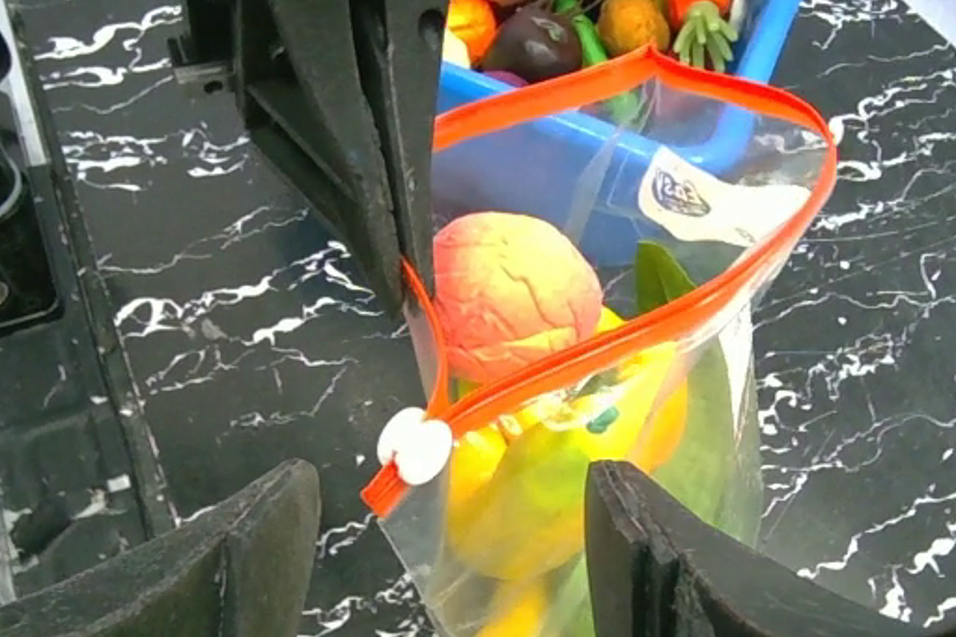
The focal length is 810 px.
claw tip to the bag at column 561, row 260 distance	150 mm.
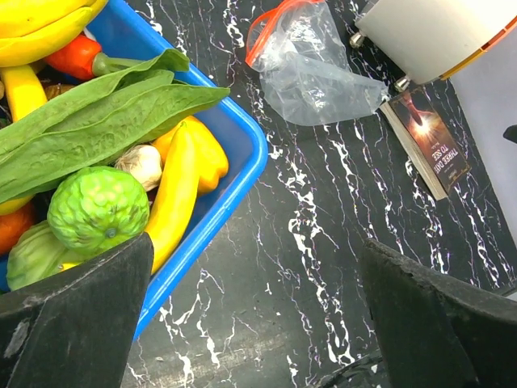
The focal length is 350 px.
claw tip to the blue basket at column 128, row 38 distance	294 mm.
